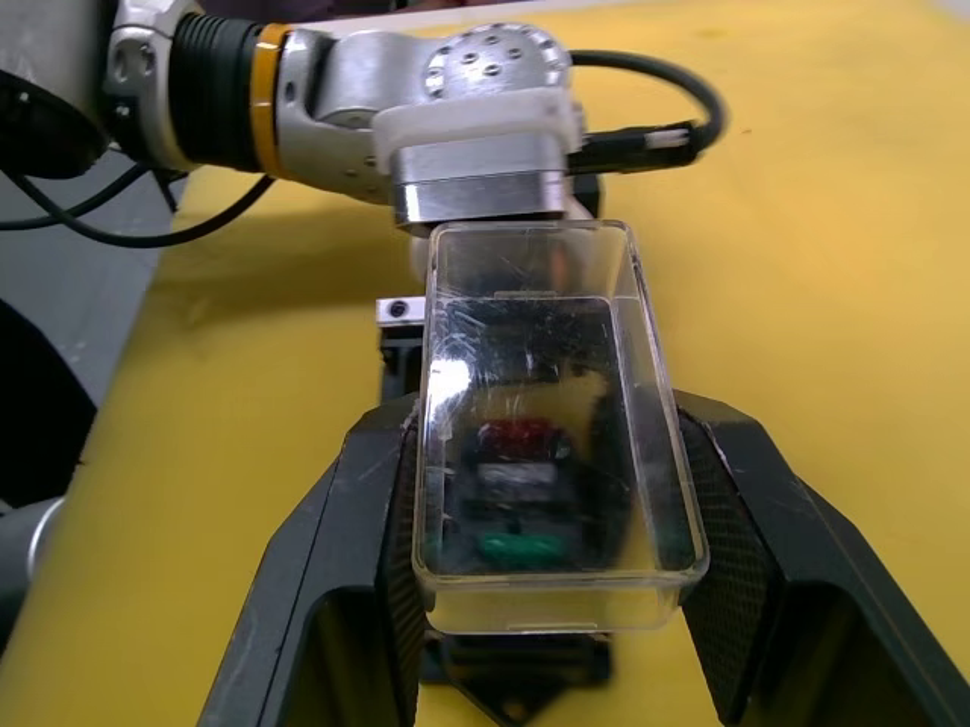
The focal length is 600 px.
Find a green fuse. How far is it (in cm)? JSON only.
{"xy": [510, 552], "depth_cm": 7.6}
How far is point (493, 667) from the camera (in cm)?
15.1
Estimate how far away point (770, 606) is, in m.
0.06
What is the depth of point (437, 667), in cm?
15.6
